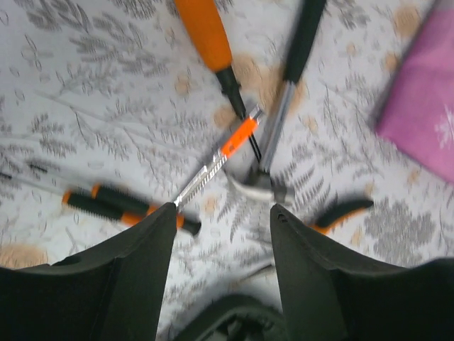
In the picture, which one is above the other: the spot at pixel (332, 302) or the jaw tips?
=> the jaw tips
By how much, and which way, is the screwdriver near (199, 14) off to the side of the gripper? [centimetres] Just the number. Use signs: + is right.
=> -1.6
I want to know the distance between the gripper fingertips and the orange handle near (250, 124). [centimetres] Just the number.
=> 10.0
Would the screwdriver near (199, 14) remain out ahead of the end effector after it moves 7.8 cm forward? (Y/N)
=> Y
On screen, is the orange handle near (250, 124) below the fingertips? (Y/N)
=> N
